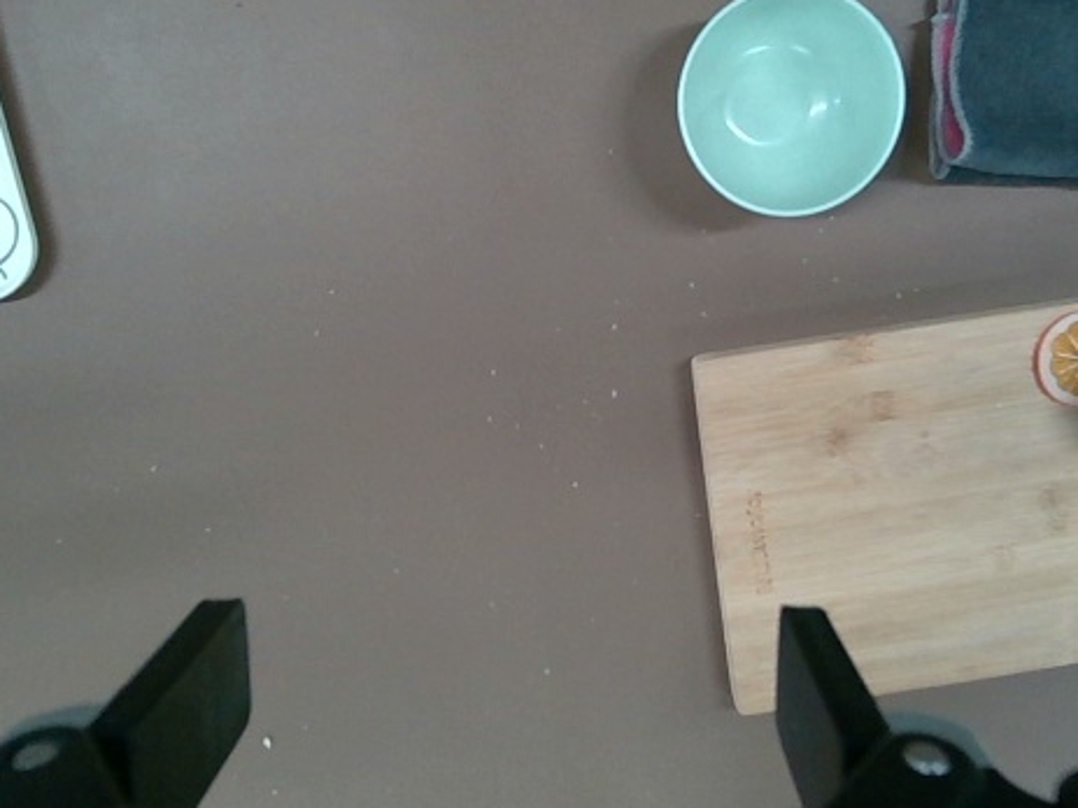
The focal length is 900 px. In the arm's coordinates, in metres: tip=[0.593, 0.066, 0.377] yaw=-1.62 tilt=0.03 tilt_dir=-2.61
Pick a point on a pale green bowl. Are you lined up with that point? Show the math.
Pale green bowl: at (792, 96)
Where the gripper would land: (544, 309)
Gap right in the image ≈ 0.142 m
Gap up in the image ≈ 0.121 m
Image right, in the arm's axes = (cos(yaw), sin(yaw)) = (cos(-1.62), sin(-1.62)) = (-0.049, -0.999)
Image up, in the arm's axes = (-sin(yaw), cos(yaw)) = (0.999, -0.049)
Move = gap right · image right + gap up · image up = 0.142 · (-0.049, -0.999) + 0.121 · (0.999, -0.049) = (0.114, -0.148) m
Target = tip + move = (0.593, 0.066) + (0.114, -0.148) = (0.707, -0.082) m
Distance to move = √(0.114² + (-0.148)²) = 0.187 m
Lined up (within 0.02 m)? 0.187 ≥ 0.02, so no
